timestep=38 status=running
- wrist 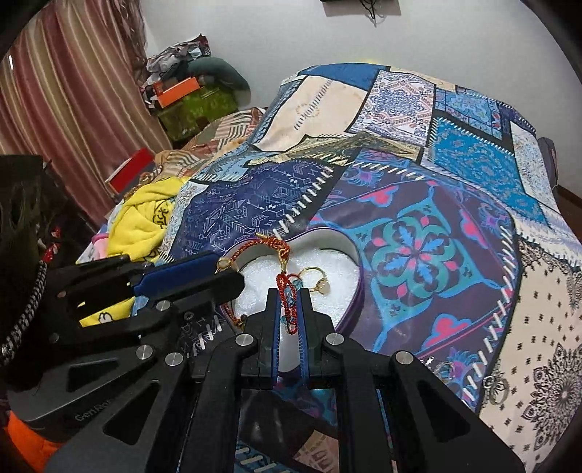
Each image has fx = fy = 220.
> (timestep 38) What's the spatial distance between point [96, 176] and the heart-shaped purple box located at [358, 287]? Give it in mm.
1814 millimetres
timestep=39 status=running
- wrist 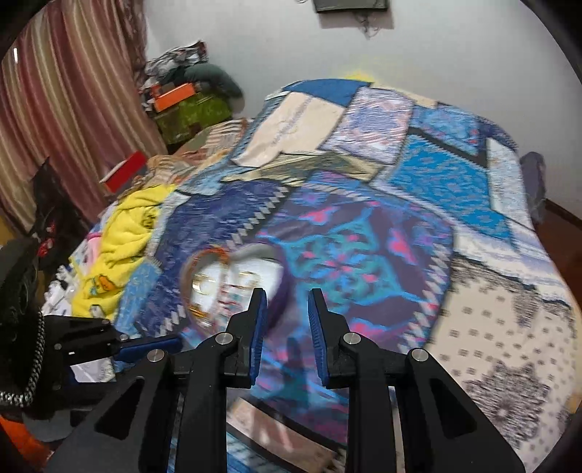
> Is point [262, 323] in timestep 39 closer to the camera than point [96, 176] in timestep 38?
yes
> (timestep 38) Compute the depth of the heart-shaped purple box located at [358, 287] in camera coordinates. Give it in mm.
123 millimetres
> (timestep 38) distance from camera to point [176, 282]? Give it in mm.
121 millimetres
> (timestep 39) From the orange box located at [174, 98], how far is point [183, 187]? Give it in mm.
1205 millimetres
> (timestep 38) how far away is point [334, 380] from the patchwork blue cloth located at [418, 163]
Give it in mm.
254 millimetres
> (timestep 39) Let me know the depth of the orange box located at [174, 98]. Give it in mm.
1127 millimetres
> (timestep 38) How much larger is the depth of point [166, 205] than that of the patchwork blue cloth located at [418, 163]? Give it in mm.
198 millimetres
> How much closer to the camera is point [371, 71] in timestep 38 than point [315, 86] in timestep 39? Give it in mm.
84 millimetres
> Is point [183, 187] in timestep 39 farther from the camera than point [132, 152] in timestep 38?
no
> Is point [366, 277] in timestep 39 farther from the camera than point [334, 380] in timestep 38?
yes
